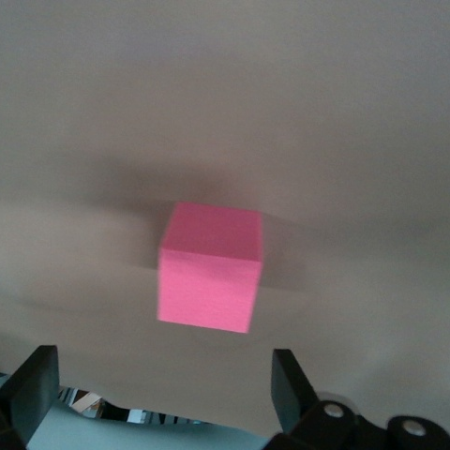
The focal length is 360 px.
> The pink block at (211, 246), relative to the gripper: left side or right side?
right
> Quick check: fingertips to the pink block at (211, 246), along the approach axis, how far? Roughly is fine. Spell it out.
five centimetres
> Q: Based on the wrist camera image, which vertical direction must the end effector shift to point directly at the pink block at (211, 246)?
up
